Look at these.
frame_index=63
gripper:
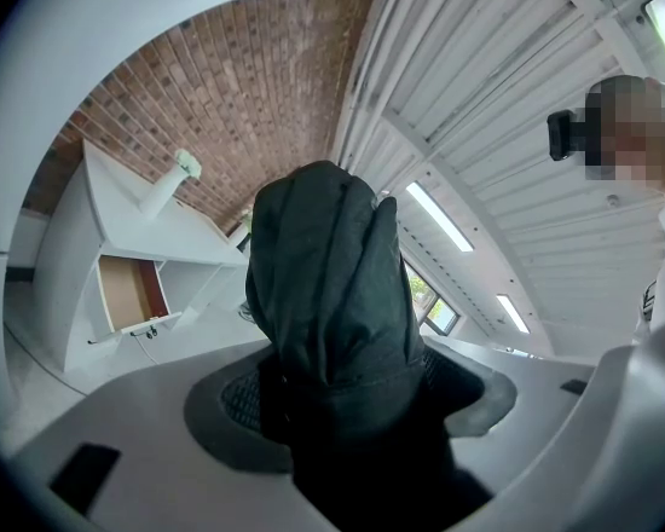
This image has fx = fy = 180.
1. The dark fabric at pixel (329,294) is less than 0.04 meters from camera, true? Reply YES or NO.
NO.
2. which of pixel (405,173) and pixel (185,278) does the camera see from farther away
Pixel (405,173).
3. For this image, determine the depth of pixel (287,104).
Around 1.10 meters.
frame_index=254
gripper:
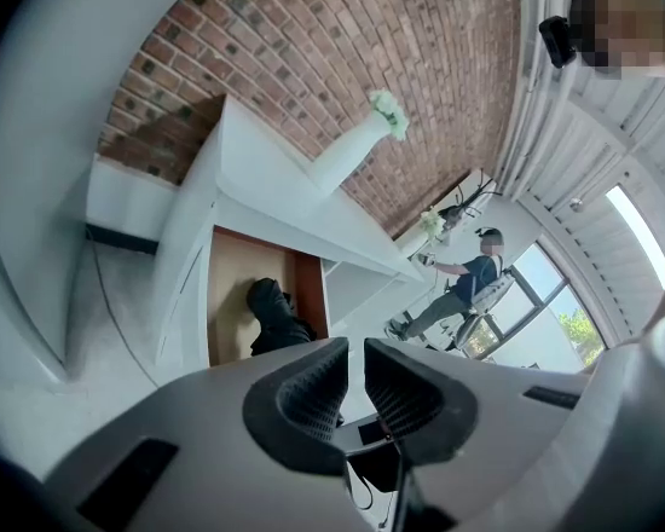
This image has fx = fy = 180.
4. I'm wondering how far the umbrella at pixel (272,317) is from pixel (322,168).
Around 0.36 meters.
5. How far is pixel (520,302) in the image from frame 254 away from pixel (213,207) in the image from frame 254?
Around 3.79 meters.
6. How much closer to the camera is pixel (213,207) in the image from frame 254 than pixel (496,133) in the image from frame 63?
0.74 meters.
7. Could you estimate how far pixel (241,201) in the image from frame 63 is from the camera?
Around 1.80 meters.
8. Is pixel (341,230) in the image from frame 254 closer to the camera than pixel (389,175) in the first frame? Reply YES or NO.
YES.
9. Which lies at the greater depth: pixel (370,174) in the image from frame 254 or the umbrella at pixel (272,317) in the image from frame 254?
Pixel (370,174) in the image from frame 254.
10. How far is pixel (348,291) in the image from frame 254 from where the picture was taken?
Around 0.96 meters.
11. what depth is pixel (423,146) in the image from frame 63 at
Around 1.59 meters.
